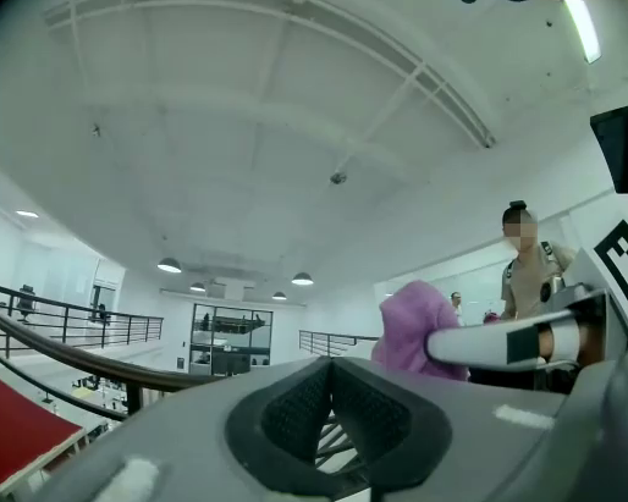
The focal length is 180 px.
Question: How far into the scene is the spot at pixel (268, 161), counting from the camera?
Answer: 9.2 feet

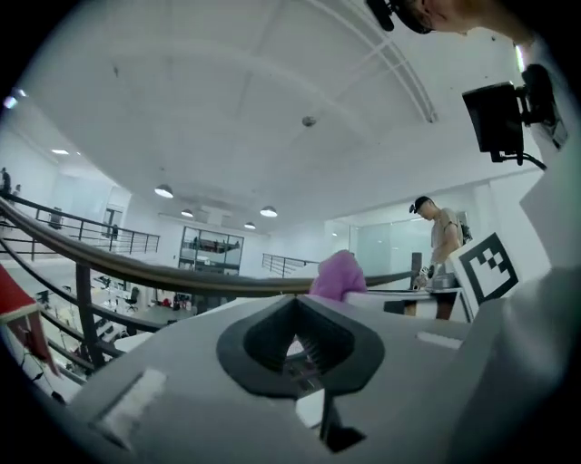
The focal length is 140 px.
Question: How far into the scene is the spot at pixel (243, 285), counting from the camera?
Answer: 1.4 feet

